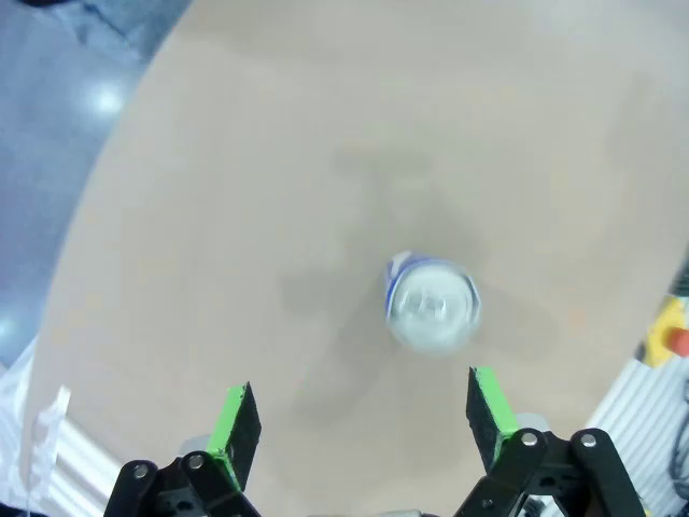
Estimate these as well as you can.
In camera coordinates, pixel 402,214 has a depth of 0.334m.
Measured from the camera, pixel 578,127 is 0.313m away.
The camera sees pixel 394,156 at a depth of 0.329m.
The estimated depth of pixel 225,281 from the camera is 0.351m.
